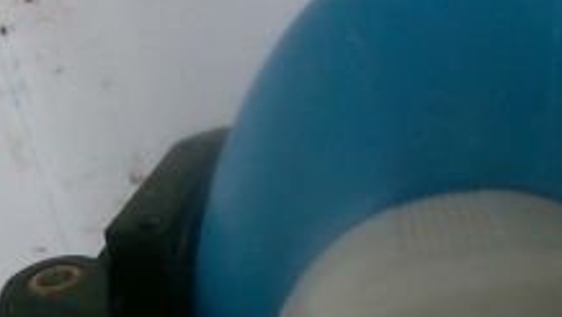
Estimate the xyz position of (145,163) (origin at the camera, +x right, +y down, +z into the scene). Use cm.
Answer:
(-4.9, 0.2, 20.9)

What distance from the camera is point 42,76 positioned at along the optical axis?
0.665 feet

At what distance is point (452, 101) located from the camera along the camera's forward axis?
0.081 m

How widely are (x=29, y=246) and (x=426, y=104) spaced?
18.8cm

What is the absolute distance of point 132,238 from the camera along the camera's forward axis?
0.091 meters

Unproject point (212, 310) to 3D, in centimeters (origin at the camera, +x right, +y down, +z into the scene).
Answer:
(-1.1, 2.4, 9.3)

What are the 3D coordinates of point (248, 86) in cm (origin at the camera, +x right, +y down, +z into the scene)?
(-1.1, -2.5, 19.7)

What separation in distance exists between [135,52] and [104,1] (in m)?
0.020

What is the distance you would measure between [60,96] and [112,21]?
1.31 inches

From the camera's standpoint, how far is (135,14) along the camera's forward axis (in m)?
0.193

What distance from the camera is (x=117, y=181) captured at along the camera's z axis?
21.3cm

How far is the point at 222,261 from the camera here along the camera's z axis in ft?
0.301

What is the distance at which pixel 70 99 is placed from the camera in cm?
20.4

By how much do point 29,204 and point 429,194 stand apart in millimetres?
180

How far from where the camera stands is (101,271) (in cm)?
8.7

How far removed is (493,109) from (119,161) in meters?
0.158

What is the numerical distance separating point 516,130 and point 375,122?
0.021m

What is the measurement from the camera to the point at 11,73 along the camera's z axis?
8.00 inches
